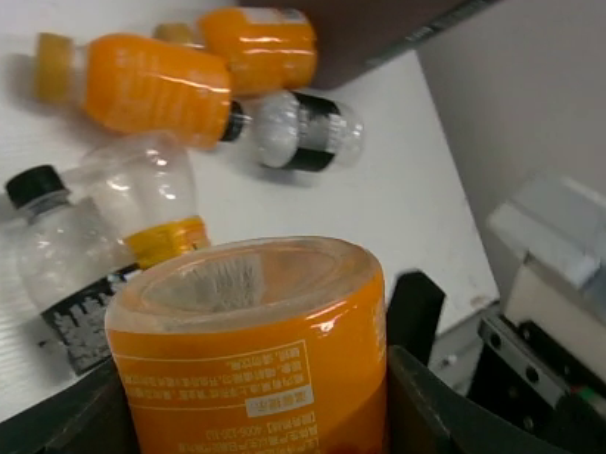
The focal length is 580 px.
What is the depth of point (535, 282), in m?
0.202
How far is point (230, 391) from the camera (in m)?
0.098
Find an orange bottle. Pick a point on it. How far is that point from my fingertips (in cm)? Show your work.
Where the fingertips would meet: pixel (268, 357), depth: about 14.9 cm
Orange bottle: pixel (134, 83), depth: about 34.1 cm
Forward = object depth - fingertip depth = 34.1 - 14.9 = 19.2 cm
Right of the fingertips: about -8.7 cm
Down from the fingertips: about -14.1 cm
Straight-line distance = sqrt(forward^2 + right^2 + down^2) = sqrt(19.2^2 + (-8.7)^2 + (-14.1)^2) = 25.4 cm
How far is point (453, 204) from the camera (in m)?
0.676
